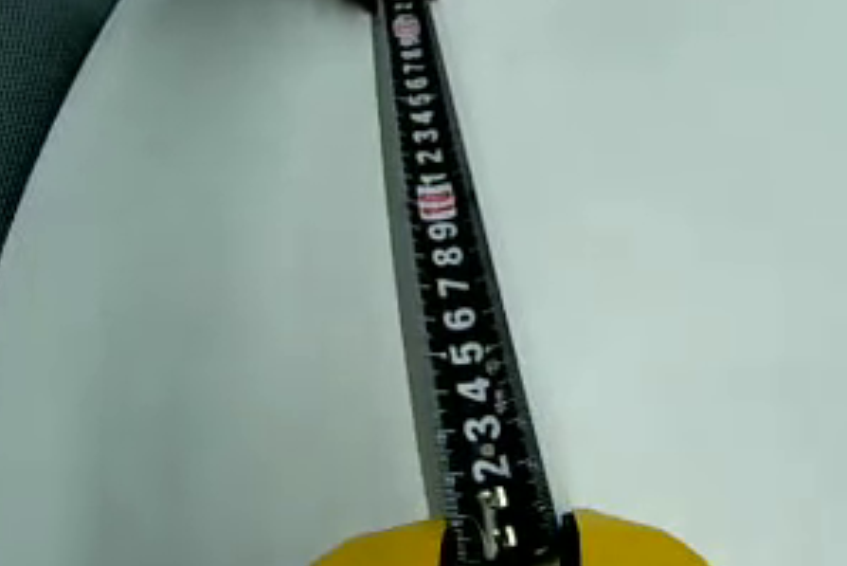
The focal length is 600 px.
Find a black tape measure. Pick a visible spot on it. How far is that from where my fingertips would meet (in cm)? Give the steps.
Where the fingertips would meet: at (523, 499), depth ≈ 12.5 cm
Black tape measure: at (498, 513), depth ≈ 12.0 cm
Ahead = object depth − fingertip depth = 12.0 − 12.5 = -0.5 cm
Right of the fingertips ≈ -0.5 cm
Down from the fingertips ≈ 0.1 cm
Straight-line distance = √(ahead² + right² + down²) = √((-0.5)² + (-0.5)² + 0.1²) = 0.7 cm
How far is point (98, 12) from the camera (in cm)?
31.7
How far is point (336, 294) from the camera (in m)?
0.168
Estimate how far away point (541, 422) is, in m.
0.143
